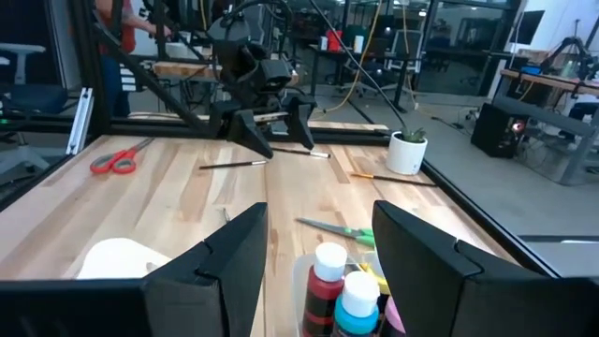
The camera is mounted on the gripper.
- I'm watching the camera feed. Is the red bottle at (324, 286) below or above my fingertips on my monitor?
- below
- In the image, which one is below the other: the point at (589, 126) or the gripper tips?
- the gripper tips
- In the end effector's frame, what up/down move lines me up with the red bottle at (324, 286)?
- 12.7 cm down
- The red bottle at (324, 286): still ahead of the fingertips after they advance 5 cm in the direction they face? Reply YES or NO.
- YES
